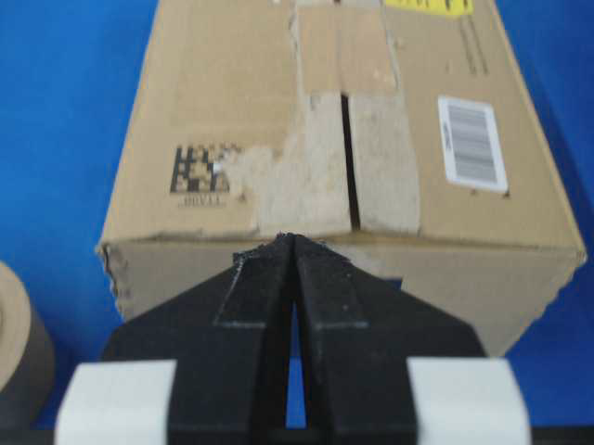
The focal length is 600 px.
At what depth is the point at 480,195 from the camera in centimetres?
27.6

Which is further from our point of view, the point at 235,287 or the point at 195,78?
the point at 195,78

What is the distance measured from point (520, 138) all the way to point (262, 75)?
0.135m

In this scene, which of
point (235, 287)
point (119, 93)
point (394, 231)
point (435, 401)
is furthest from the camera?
point (119, 93)

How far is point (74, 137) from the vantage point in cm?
42.9

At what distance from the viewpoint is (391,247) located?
0.258 metres

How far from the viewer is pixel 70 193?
39.8 centimetres

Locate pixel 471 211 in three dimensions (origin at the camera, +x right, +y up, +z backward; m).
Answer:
(0.079, 0.009, -0.269)

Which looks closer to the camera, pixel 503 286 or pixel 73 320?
pixel 503 286

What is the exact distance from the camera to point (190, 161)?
0.275 meters

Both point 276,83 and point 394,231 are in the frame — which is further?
point 276,83

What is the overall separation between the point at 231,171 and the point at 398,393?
20.2cm

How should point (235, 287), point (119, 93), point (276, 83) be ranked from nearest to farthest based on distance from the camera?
point (235, 287) < point (276, 83) < point (119, 93)

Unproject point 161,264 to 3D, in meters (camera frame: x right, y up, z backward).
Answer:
(-0.058, -0.015, -0.265)

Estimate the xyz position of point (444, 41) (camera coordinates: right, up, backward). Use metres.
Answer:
(0.087, 0.109, -0.347)

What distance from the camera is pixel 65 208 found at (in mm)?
390

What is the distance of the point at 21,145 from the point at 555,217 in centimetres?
34.6

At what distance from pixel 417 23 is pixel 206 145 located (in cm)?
15.7

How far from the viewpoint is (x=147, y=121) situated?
0.291 metres

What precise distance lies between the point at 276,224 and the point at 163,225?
4.7cm

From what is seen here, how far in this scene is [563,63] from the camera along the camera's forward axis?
0.529 metres

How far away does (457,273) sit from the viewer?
274 millimetres

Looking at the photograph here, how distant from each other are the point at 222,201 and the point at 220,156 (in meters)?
0.027
